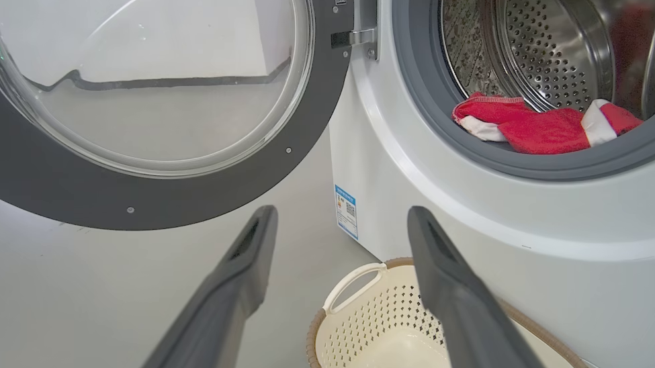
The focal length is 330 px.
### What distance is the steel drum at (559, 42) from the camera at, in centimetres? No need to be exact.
It's 55 centimetres away.

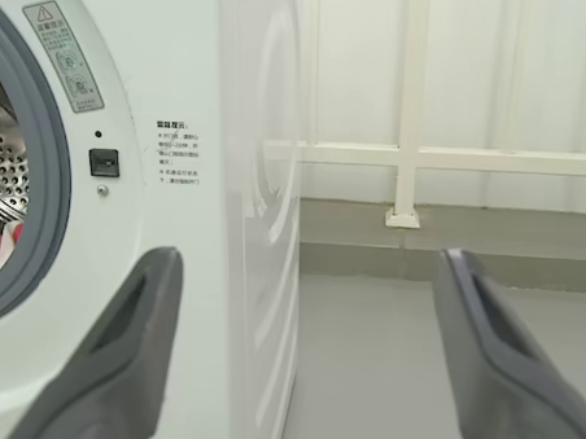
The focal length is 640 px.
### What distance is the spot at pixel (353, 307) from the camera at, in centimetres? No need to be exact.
It's 113 centimetres away.

